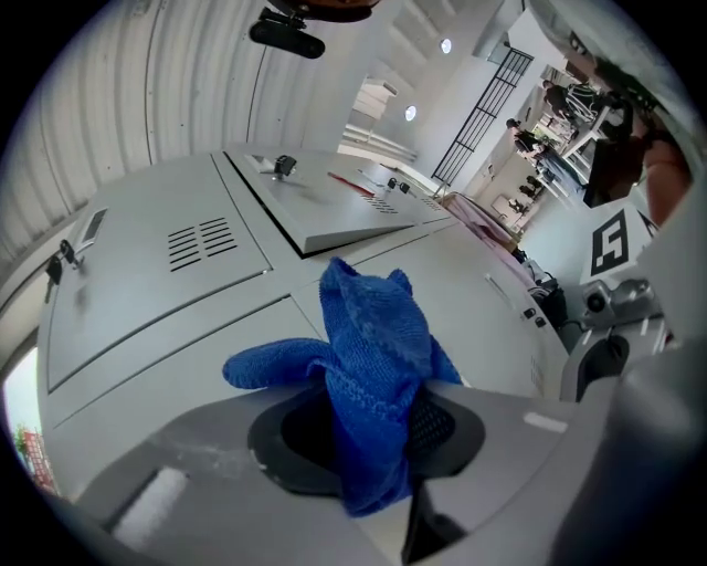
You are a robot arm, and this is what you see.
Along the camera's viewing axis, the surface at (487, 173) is 251.9 centimeters out.
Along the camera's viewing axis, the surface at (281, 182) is 20.0 centimeters out.
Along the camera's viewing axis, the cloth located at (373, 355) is 7.5 centimeters out.
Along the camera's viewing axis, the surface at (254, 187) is 19.8 centimeters out.
